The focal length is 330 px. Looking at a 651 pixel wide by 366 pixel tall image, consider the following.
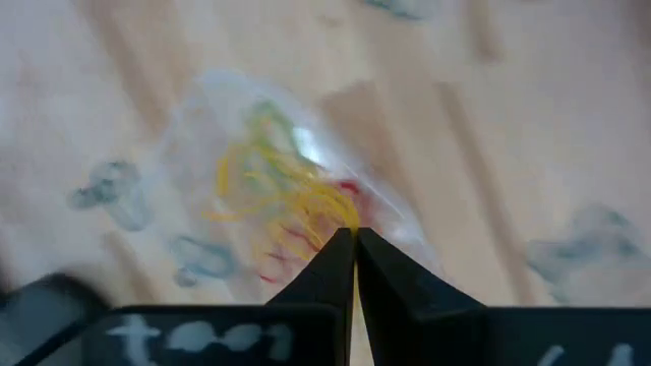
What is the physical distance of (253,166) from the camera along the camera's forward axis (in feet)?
0.97

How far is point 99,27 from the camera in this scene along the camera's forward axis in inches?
11.51

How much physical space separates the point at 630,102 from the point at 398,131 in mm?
152

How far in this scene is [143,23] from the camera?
0.923 feet

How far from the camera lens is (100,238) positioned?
14.53 inches

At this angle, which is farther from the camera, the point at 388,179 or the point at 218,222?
the point at 218,222

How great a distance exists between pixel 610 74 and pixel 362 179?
0.18m

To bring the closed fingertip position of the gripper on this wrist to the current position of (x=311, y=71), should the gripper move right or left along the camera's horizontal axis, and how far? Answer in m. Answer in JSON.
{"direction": "left", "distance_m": 0.023}

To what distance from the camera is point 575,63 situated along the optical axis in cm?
21.8

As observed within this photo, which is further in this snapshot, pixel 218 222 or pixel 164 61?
pixel 218 222

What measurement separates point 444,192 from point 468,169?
0.085 feet

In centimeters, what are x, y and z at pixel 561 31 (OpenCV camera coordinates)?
(15.4, -10.2, 21.4)

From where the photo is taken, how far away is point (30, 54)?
0.32 meters

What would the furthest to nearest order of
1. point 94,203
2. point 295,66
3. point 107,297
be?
point 107,297
point 94,203
point 295,66

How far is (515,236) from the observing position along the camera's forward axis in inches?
10.24

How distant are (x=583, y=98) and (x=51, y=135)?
480 mm

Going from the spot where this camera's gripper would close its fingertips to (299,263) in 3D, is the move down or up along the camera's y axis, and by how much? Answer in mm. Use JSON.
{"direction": "down", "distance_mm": 55}

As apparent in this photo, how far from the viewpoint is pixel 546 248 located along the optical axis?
257 mm

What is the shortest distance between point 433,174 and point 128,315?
250 mm

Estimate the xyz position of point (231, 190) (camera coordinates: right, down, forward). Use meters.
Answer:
(-0.090, 0.004, 0.309)

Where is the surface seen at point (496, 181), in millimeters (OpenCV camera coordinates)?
(130, -4, 251)

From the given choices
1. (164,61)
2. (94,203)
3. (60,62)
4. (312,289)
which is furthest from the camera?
(94,203)

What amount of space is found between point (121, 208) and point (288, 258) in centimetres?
19.0

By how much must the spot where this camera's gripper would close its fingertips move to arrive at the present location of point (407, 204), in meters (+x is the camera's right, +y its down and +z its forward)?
(0.056, -0.004, 0.164)

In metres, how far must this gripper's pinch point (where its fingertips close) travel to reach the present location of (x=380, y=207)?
0.17

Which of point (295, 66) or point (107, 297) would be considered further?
point (107, 297)

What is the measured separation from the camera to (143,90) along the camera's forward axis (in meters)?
0.30
